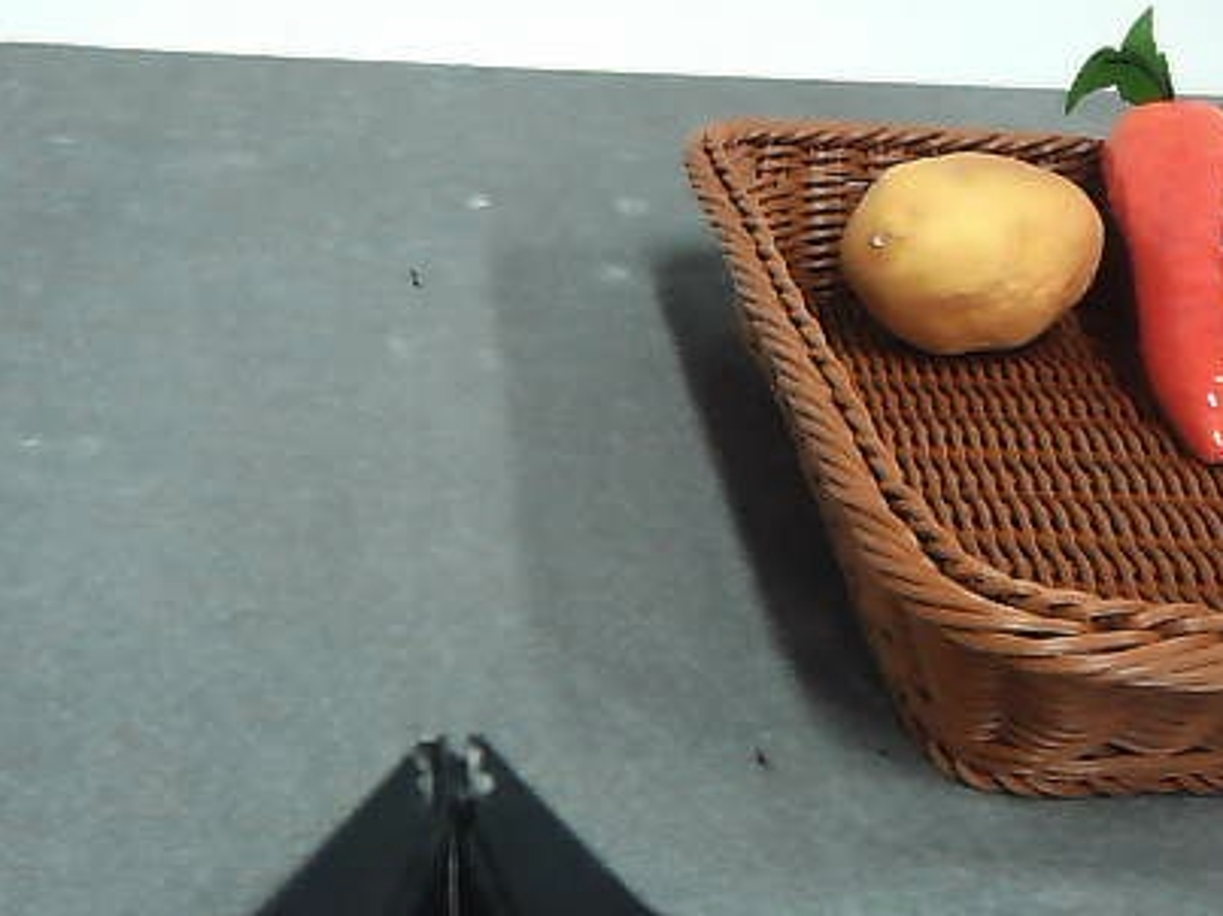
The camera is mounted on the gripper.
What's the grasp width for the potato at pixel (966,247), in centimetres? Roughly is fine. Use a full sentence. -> The potato at pixel (966,247) is roughly 8 centimetres across.
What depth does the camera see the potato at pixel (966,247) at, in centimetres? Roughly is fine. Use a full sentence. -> Seen from the camera, the potato at pixel (966,247) lies at a depth of 41 centimetres.
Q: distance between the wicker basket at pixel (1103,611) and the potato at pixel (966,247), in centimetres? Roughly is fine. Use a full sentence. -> Between the wicker basket at pixel (1103,611) and the potato at pixel (966,247), the distance is 20 centimetres.
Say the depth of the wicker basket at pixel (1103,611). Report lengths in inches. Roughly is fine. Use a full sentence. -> The wicker basket at pixel (1103,611) is at a depth of 10 inches.
